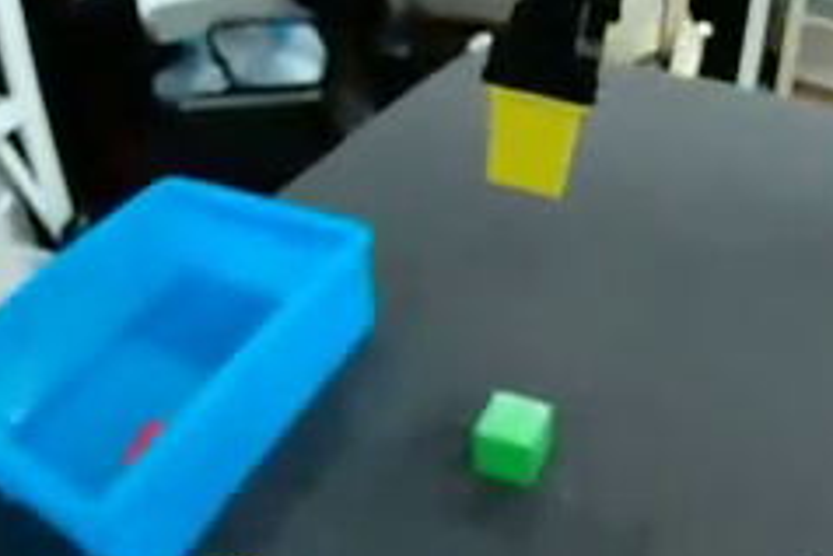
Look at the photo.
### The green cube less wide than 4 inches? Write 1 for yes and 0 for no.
1

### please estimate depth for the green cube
About 13.6 inches

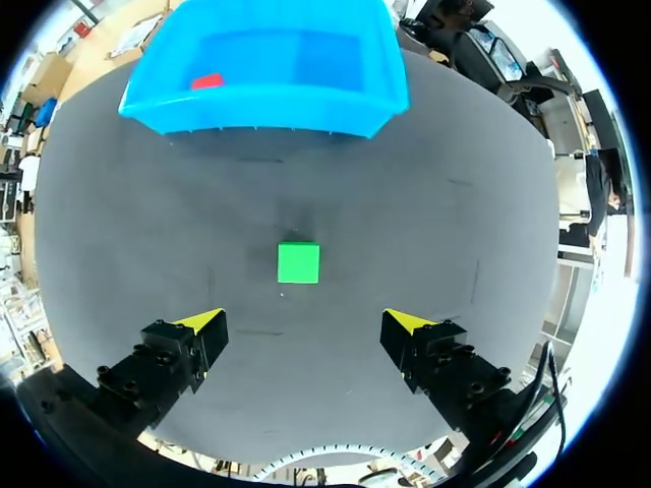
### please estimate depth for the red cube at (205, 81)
About 5.4 inches

